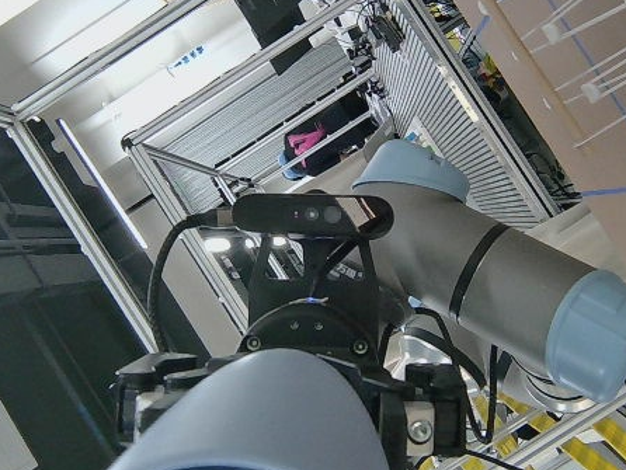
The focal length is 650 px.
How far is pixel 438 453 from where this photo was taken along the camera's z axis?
0.299m

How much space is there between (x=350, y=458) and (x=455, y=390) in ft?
0.497

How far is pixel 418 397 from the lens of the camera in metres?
0.302

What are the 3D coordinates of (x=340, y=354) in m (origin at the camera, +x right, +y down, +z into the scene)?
(0.015, 0.063, 0.346)

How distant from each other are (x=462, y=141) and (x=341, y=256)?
1.952 m

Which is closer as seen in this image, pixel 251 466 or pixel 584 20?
pixel 251 466

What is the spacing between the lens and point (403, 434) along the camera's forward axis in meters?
0.278

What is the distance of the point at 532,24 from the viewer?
1.038 meters

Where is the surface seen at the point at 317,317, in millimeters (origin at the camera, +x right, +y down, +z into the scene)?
(3, 45, 351)

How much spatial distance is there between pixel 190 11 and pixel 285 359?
4.096 feet

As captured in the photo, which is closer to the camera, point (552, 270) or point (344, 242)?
point (344, 242)

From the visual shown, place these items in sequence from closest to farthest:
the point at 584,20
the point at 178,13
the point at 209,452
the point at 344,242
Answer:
the point at 209,452 → the point at 344,242 → the point at 584,20 → the point at 178,13

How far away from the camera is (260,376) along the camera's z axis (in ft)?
0.631

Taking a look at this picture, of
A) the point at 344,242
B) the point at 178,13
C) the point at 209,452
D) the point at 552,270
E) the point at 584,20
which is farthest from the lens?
the point at 178,13

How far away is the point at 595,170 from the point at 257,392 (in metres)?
1.109

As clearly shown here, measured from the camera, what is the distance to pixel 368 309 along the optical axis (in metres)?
0.362

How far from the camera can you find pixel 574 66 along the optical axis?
0.988 metres

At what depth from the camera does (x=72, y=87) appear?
138.5cm

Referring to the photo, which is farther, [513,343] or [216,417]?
[513,343]

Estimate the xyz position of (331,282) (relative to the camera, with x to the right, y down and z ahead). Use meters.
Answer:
(0.011, 0.027, 0.363)

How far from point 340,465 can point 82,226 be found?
1352 mm

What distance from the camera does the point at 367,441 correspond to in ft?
0.600

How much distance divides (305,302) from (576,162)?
100.5 centimetres
